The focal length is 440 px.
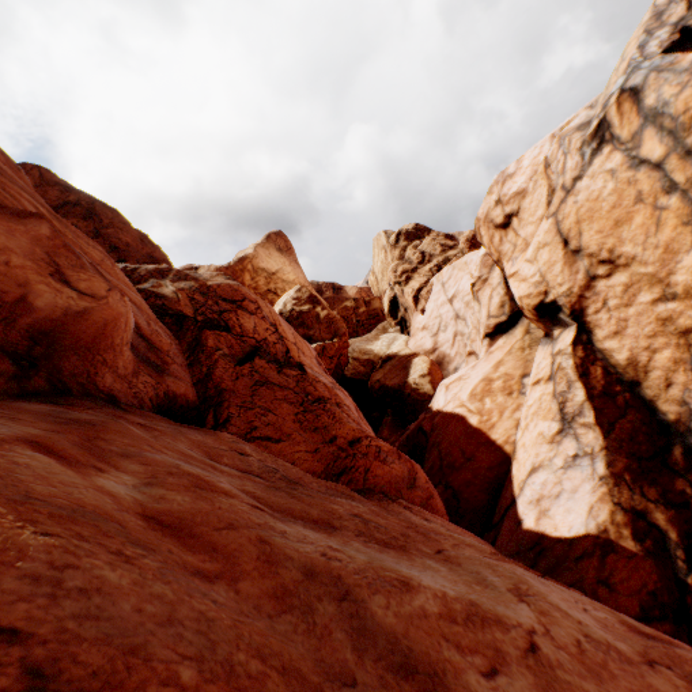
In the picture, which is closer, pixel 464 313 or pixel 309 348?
pixel 309 348

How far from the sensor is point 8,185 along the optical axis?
1259cm

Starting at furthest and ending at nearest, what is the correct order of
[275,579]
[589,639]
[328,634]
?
[589,639]
[275,579]
[328,634]

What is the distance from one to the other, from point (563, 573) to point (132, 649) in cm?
1349

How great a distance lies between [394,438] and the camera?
28301mm

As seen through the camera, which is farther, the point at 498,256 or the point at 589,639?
the point at 498,256

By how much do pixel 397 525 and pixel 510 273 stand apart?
15.5 meters

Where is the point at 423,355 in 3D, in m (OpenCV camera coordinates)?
(7.28, 0.89, 41.61)

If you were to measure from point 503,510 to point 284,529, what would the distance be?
14062mm

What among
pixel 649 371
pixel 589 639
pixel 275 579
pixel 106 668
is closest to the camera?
pixel 106 668

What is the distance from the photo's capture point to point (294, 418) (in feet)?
52.3

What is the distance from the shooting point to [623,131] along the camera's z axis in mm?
14475

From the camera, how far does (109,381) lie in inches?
388

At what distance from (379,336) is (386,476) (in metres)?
36.3

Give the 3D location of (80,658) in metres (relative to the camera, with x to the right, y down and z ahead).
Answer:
(-1.25, 1.48, 2.01)

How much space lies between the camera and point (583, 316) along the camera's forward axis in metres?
16.3

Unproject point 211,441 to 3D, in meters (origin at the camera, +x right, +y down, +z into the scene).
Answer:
(-2.57, 1.81, 8.19)

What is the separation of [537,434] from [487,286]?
11.4m

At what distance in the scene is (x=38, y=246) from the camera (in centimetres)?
936

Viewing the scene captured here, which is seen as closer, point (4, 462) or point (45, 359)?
point (4, 462)

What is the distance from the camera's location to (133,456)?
4.95 metres

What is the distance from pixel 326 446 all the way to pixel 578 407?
28.6ft

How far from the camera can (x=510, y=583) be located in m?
5.96
